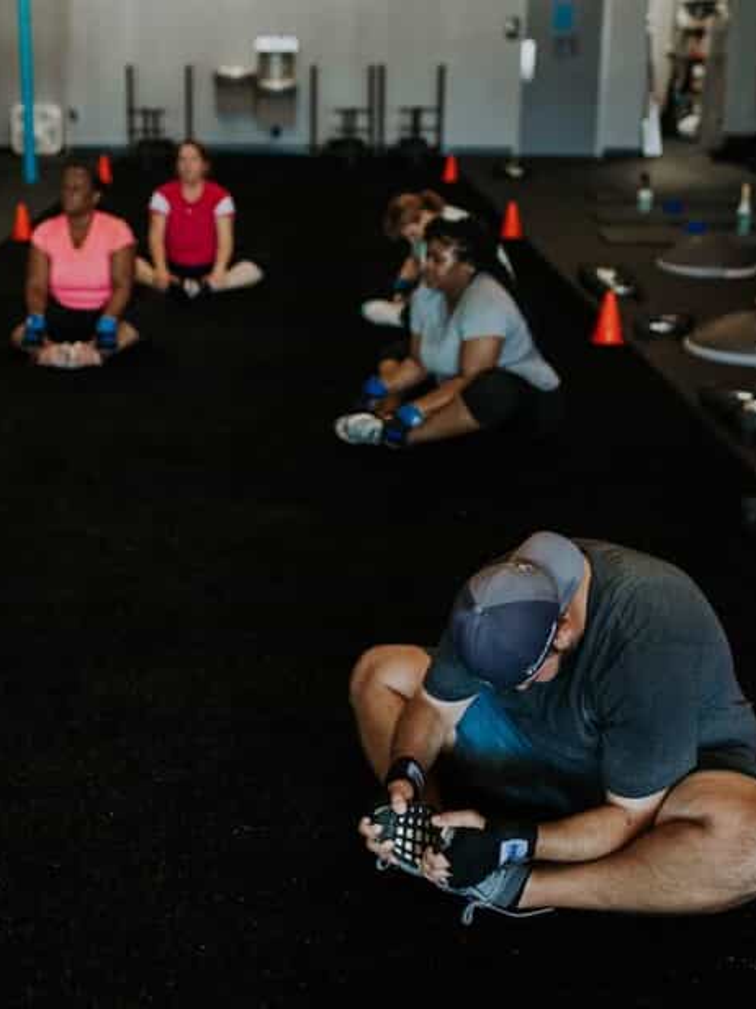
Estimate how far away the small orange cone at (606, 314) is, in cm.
775.8
